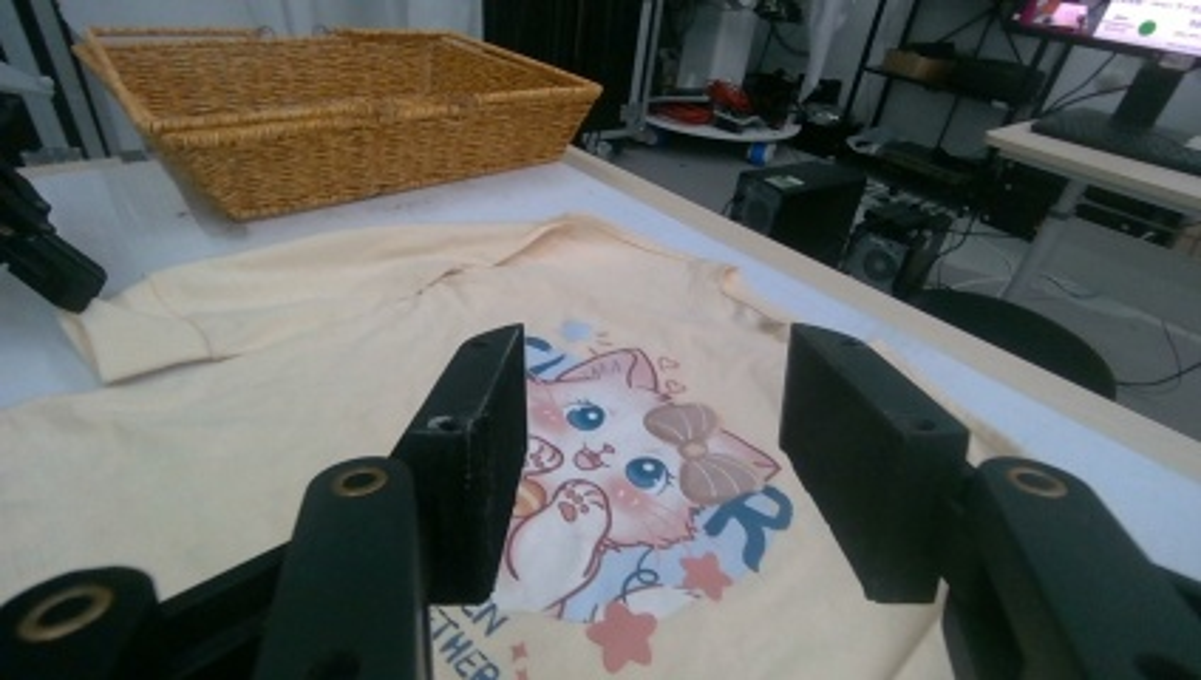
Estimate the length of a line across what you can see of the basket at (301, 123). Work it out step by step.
Actual span ≈ 37.7 cm
Edges: (137, 124), (576, 124)
Span in pixels = 576 − 137 = 439 px
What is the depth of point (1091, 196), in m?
1.43
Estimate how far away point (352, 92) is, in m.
0.77
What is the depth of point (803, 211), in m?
1.68
